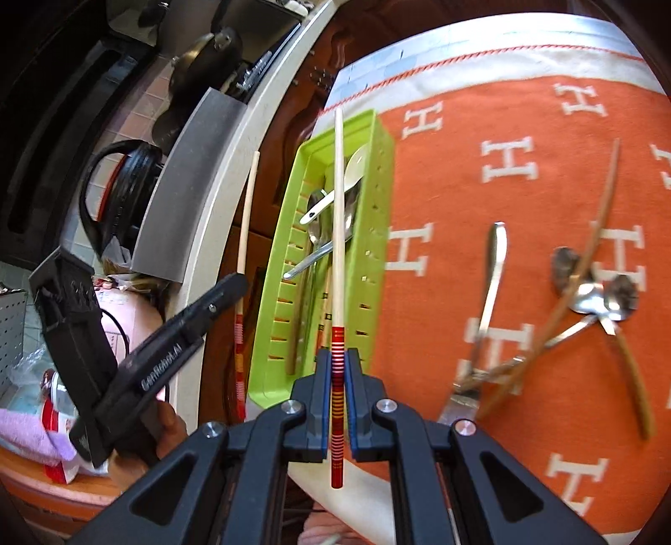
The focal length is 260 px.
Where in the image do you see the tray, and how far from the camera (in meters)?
(378,201), 0.205 meters

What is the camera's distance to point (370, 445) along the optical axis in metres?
0.068

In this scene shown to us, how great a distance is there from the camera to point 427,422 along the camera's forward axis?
0.073 m

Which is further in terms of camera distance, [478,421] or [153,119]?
[153,119]

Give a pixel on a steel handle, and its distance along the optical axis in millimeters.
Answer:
(495, 268), 149 millimeters

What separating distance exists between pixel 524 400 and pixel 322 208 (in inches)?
8.96

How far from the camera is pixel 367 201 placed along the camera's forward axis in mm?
190

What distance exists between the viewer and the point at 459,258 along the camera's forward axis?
0.558 ft

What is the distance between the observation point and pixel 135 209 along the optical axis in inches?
14.22

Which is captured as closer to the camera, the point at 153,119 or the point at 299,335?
the point at 299,335

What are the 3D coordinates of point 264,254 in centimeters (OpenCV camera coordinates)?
(-11.7, -5.7, 40.6)

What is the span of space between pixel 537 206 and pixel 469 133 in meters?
0.095

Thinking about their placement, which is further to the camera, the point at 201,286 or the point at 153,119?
the point at 153,119

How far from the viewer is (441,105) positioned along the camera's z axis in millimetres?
200

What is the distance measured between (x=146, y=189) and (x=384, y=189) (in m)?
0.455

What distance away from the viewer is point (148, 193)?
1.251 ft

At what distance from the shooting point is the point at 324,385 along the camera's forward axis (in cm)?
9.2

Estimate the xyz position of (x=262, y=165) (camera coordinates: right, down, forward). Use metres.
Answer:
(-0.122, -0.205, 0.380)

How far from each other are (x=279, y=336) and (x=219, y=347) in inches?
6.35
